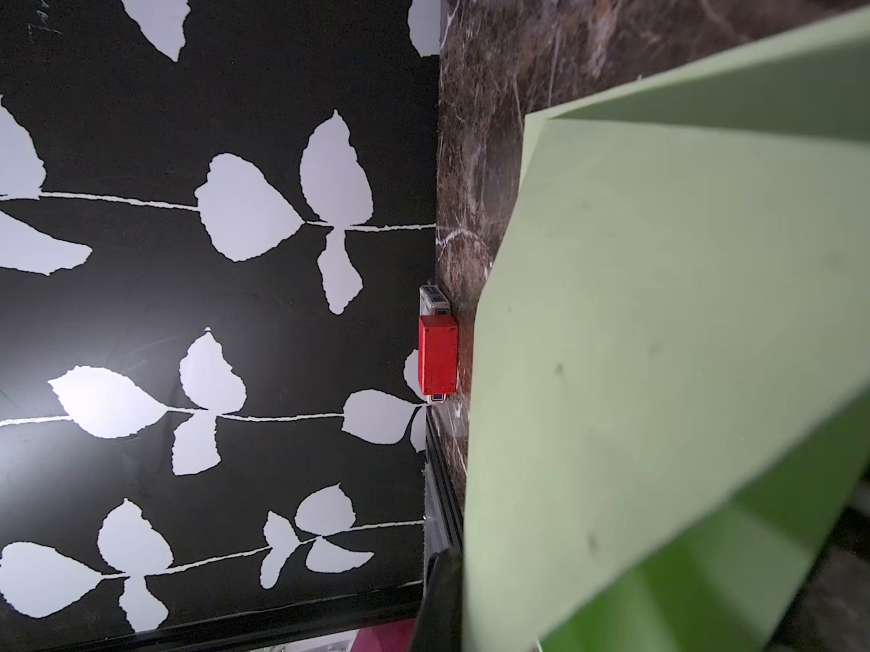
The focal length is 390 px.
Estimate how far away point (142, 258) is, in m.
0.394
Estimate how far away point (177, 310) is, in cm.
41.5
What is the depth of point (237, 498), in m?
0.490
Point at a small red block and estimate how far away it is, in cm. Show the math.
Position in the image: (435, 326)
Endpoints: (438, 315), (438, 394)
Size in pixels = 394 - 315 = 79 px
Physical size ≈ 6.2 cm
Depth = focal length · physical size / size in pixels = 390 · 6.2 / 79 = 30.6 cm
